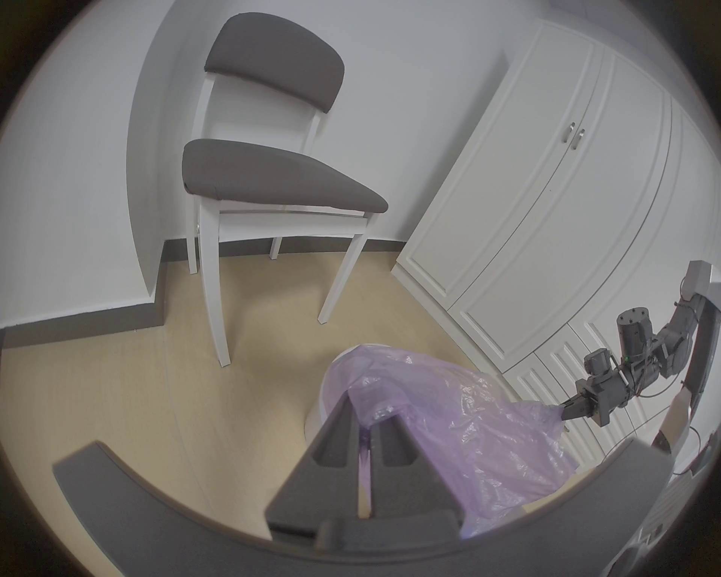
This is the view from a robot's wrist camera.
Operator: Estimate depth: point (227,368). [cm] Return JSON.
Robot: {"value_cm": 40.8}
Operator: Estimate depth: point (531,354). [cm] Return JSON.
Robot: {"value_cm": 62.2}
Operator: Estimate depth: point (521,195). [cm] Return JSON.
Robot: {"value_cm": 57.6}
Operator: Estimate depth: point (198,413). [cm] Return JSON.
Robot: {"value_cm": 30.1}
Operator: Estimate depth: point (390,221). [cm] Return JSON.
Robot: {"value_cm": 114.2}
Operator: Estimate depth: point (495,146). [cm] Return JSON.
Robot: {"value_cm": 59.9}
